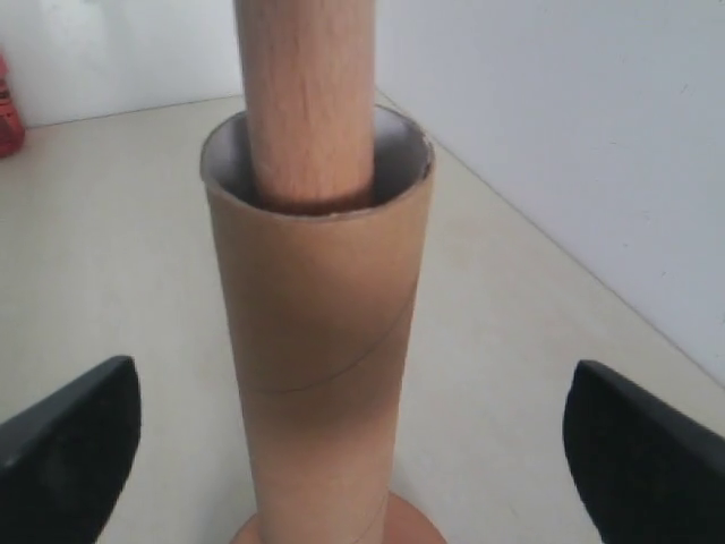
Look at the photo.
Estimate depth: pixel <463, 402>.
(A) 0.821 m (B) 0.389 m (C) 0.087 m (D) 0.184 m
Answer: (B)
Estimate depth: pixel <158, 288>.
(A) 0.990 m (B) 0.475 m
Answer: (B)
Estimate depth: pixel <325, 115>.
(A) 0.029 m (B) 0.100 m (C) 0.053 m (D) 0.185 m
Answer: (B)
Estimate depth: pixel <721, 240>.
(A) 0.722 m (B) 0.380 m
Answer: (B)
